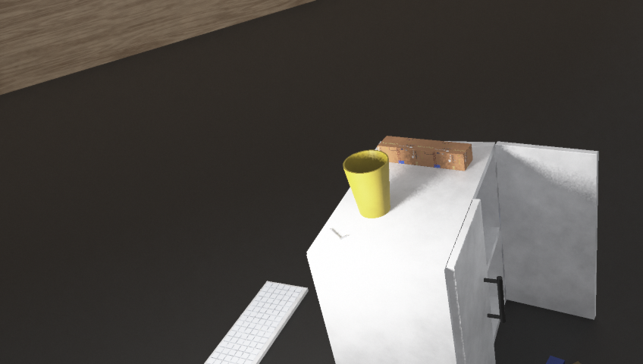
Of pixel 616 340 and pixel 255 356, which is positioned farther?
pixel 255 356

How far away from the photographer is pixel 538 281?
1.503 meters

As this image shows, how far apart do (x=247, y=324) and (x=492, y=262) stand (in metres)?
0.631

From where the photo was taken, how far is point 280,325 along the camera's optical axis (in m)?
1.651

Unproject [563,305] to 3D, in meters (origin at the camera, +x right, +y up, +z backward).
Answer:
(0.555, -0.282, -1.501)

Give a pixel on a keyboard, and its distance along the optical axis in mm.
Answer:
(258, 324), 1665 mm

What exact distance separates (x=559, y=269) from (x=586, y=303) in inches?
4.00

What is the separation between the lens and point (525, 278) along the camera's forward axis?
59.79 inches

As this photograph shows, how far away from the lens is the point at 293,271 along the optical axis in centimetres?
185.3

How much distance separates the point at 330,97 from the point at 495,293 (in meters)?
1.468

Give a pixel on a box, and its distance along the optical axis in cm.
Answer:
[427, 152], 132.7 cm

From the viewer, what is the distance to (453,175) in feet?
4.260

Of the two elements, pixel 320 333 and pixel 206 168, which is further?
pixel 206 168

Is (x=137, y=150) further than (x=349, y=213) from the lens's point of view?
Yes

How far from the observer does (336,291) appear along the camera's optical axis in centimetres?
119.2

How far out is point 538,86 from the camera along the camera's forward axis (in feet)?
8.322

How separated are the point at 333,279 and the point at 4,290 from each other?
1.366 metres

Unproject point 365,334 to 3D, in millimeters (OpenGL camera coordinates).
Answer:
(83, -284, -1224)

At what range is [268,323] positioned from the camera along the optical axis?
1662mm

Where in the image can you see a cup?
(370, 183)
